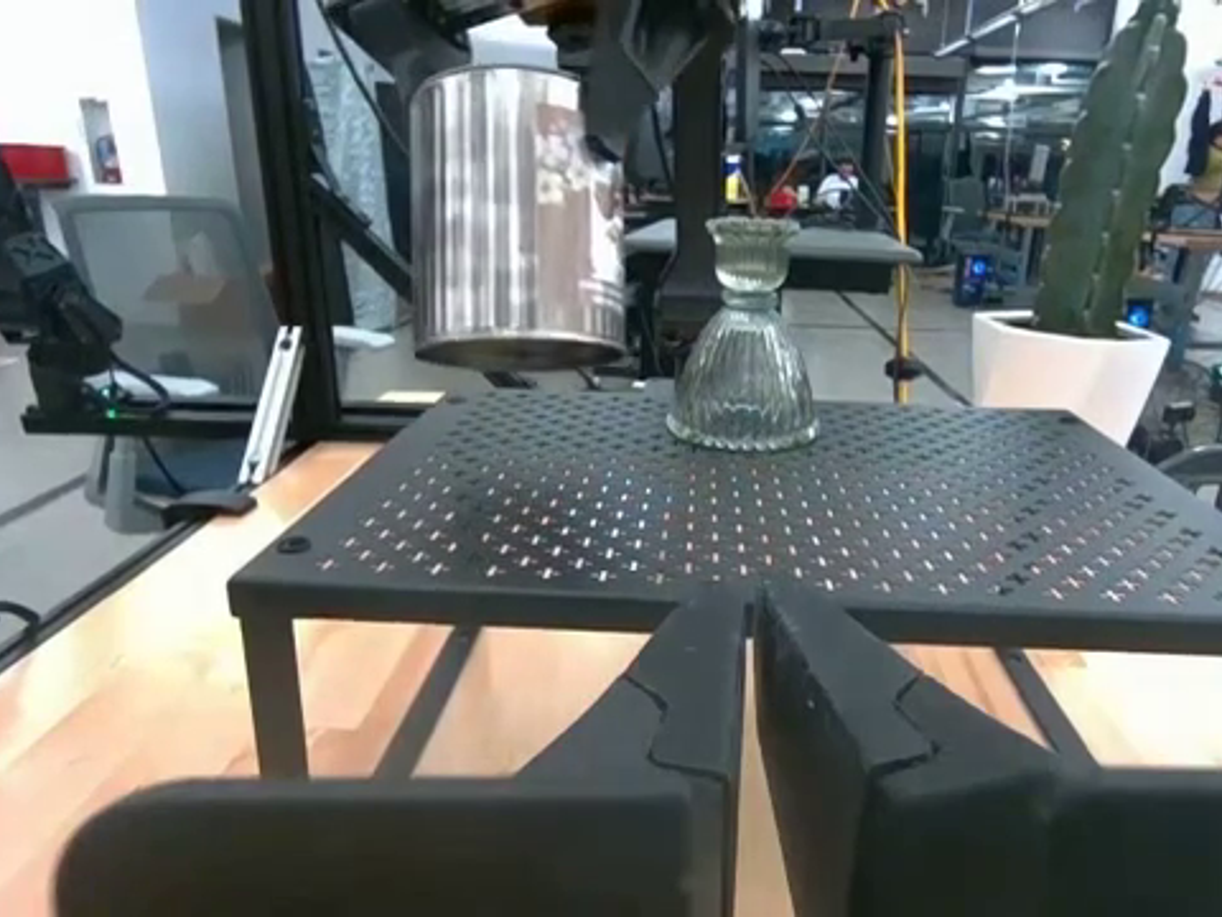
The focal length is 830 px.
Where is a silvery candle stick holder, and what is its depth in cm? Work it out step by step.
Position in the image: (747, 383)
Edges: (743, 217), (743, 449)
Apparent size = 449 − 217 = 232 px
Physical size ≈ 9.8 cm
Distance = focal length × physical size ÷ apparent size = 830 × 9.8 ÷ 232 = 35.1 cm
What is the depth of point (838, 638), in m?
0.083
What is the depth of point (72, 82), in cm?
476.8
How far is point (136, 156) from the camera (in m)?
5.000
